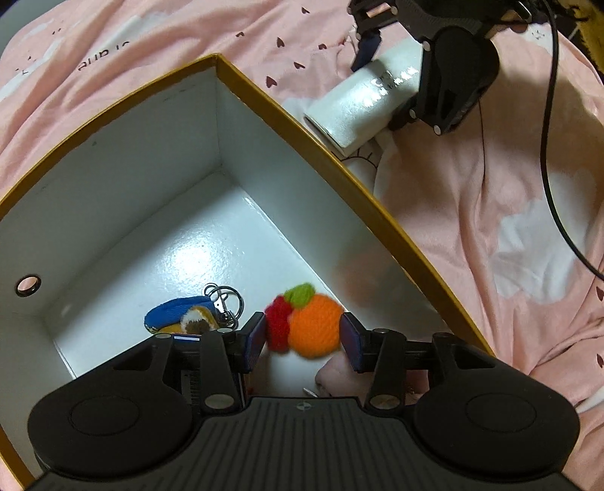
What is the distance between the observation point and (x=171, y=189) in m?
0.191

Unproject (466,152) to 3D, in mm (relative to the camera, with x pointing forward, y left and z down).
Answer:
(218, -150, -96)

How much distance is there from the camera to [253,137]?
14.3 cm

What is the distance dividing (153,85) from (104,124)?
0.031 meters

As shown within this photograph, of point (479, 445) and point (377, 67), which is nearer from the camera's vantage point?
point (479, 445)

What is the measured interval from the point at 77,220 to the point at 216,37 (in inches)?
10.56

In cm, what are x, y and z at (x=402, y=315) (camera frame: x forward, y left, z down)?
(14.2, -5.2, 3.2)

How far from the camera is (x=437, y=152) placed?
9.03 inches

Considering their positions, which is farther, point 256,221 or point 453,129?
point 256,221

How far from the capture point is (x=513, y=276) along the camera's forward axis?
21.8cm

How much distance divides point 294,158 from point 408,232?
14.0 cm

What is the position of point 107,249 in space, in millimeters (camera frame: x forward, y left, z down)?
(180, 154, -4)

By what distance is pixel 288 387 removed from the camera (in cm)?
18.5

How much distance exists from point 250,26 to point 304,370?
1.224ft

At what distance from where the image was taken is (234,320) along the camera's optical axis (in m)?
0.188

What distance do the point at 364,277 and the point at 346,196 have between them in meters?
0.052

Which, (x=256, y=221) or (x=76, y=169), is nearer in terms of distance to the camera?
(x=76, y=169)

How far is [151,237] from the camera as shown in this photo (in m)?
0.193

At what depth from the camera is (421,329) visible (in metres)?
0.135

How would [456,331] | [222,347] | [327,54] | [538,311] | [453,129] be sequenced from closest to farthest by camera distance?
1. [222,347]
2. [456,331]
3. [453,129]
4. [538,311]
5. [327,54]

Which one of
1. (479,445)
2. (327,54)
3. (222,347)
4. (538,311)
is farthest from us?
(327,54)

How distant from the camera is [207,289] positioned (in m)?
0.194

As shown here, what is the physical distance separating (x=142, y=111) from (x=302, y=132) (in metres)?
0.086
